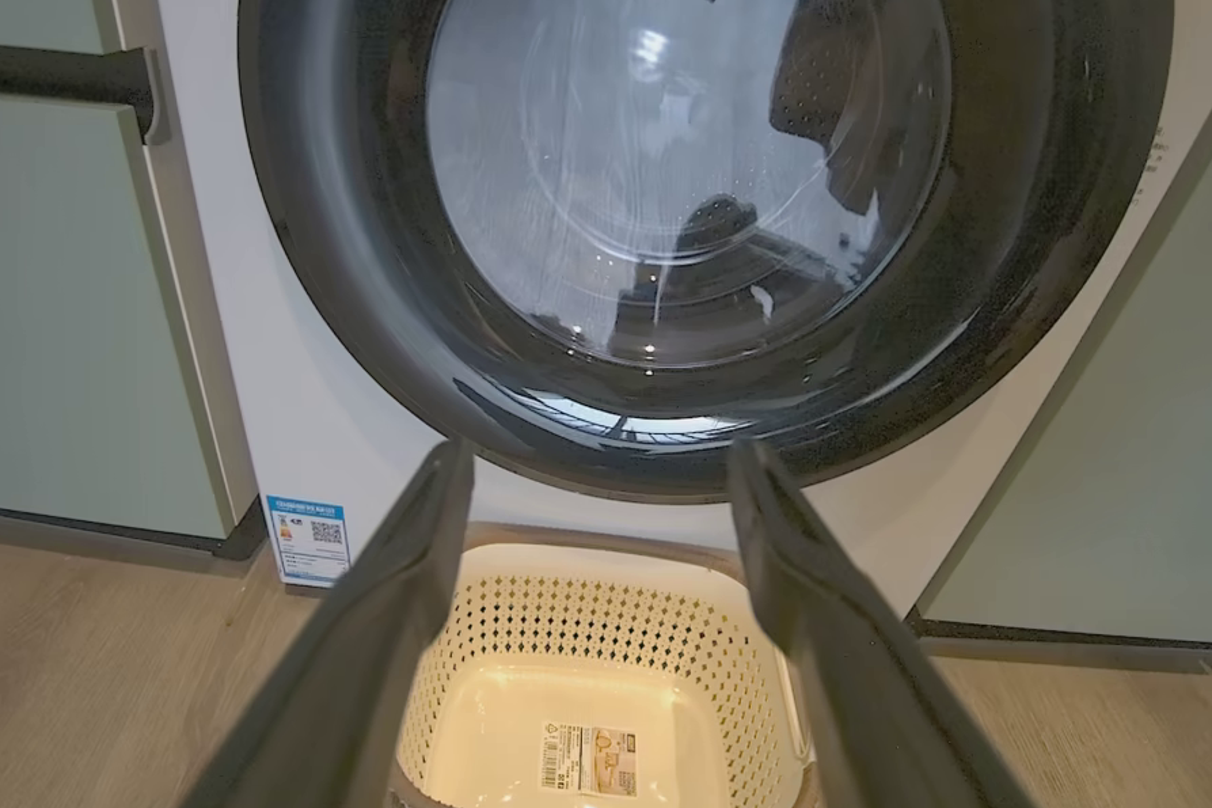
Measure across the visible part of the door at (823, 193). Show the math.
Actual size ≈ 47.4 cm
Edge pixels: (263, 193), (1131, 193)
Size in pixels = 1131 - 263 = 868 px
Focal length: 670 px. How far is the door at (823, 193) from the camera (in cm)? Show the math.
Depth = focal length × actual size / size in pixels = 670 × 47.4 / 868 = 36.6 cm
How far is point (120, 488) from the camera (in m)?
0.58
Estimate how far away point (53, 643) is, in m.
0.61
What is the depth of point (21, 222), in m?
0.43
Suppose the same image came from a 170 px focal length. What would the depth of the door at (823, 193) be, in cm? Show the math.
Depth = focal length × actual size / size in pixels = 170 × 47.4 / 868 = 9.3 cm
